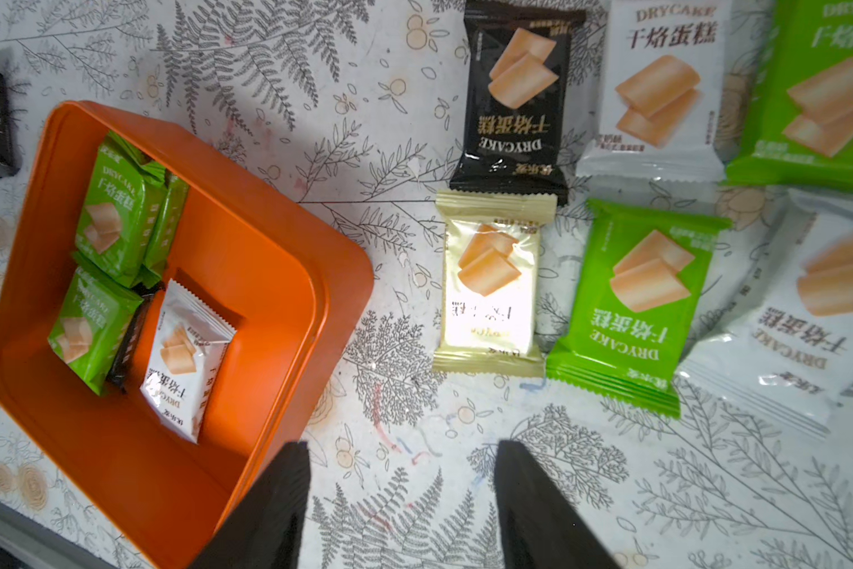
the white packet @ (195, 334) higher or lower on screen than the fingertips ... higher
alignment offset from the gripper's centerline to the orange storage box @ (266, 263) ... left: 85mm, down: 25mm
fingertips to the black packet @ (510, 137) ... right: 47mm, up: 53mm, forward: 111mm
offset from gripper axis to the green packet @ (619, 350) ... right: 93mm, down: 23mm
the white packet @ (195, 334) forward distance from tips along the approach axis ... 120mm
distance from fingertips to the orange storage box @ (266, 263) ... 166mm
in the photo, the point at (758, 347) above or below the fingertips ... above
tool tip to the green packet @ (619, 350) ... 116mm
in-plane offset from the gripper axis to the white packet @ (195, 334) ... left: 127mm, down: 60mm
